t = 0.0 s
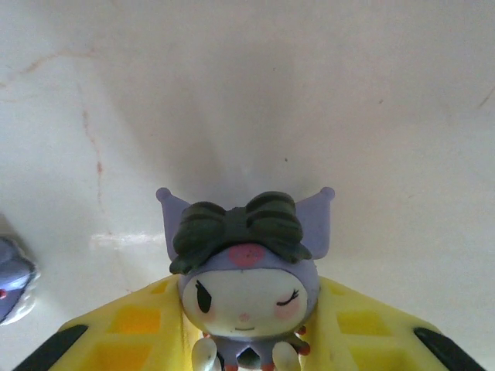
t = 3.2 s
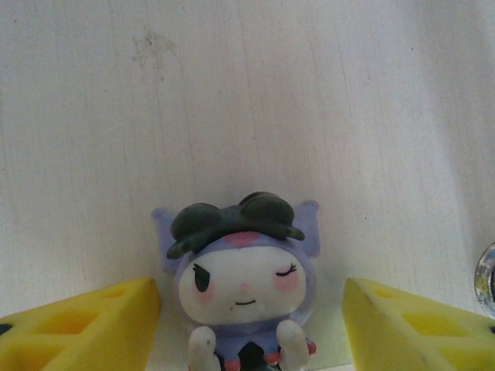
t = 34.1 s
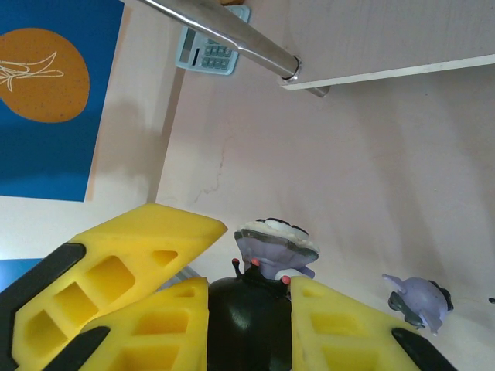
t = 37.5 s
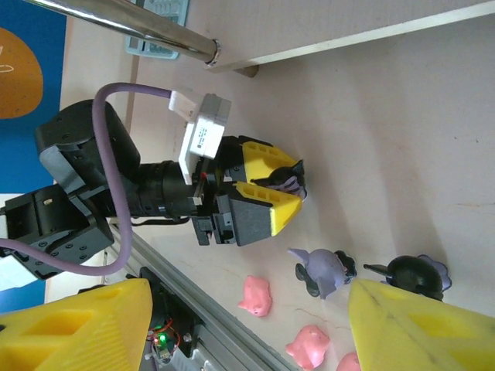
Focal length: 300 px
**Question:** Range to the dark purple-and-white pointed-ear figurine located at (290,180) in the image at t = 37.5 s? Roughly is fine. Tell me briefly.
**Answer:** The depth is 11 inches.

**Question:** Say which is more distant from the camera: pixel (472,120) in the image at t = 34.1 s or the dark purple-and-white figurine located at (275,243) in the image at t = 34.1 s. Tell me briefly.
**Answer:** Pixel (472,120) in the image at t = 34.1 s, by depth.

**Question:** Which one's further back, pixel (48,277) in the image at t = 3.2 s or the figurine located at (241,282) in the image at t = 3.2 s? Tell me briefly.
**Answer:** The farther one is pixel (48,277) in the image at t = 3.2 s.

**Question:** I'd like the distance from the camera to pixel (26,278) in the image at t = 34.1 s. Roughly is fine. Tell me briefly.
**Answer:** 3 inches.

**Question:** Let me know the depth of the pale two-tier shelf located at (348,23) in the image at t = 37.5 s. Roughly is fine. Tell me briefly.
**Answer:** It's roughly 9 inches from the lens.

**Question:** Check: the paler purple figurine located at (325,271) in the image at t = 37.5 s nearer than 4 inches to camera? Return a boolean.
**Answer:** False

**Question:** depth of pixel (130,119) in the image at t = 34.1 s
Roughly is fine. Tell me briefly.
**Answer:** I'd estimate 26 inches.

